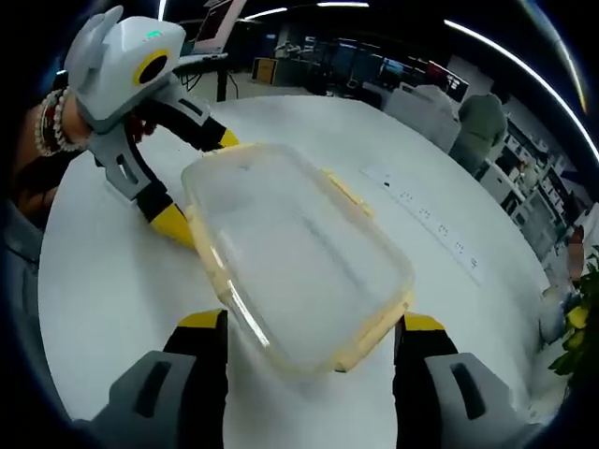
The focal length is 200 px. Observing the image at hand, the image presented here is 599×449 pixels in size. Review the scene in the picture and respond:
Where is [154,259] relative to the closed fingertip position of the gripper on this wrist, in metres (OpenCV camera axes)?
(-0.156, -0.025, 0.018)

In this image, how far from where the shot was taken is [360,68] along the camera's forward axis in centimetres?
347.4

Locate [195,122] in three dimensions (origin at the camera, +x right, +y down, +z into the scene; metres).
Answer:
(-0.099, -0.094, 0.138)

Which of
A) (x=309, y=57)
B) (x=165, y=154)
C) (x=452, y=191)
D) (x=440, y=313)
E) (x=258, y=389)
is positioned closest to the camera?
(x=258, y=389)

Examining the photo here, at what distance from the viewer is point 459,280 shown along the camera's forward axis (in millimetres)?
212

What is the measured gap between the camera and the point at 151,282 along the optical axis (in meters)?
0.131

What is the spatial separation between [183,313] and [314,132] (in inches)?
15.63

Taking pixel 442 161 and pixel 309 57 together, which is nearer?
pixel 442 161

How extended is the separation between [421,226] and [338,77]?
524.8cm

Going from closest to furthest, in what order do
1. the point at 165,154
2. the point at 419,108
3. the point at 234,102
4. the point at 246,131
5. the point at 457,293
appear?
the point at 457,293 < the point at 165,154 < the point at 246,131 < the point at 234,102 < the point at 419,108

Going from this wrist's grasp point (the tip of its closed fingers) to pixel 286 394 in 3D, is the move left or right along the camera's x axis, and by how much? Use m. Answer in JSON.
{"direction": "left", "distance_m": 0.026}

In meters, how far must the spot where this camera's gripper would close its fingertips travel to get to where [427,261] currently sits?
0.172

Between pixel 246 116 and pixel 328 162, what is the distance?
24.2 centimetres

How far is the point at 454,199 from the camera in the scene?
1.212 ft

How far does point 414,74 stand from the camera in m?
2.693

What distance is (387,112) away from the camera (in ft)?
3.255

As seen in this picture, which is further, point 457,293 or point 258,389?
point 457,293

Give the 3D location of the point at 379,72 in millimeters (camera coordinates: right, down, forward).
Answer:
(1664, -3545, 3272)

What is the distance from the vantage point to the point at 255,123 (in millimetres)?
372

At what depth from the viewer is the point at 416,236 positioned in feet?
0.811

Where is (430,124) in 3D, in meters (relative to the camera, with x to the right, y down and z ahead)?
(0.757, -0.625, 0.914)

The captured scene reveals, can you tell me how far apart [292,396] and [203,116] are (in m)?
0.246

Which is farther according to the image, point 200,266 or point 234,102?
point 234,102

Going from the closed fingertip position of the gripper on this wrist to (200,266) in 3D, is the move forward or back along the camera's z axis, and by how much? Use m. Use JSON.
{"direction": "forward", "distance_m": 0.029}

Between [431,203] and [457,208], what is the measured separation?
9.9 centimetres

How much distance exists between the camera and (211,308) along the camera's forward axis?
0.448ft

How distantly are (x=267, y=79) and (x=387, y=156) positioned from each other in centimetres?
526.7
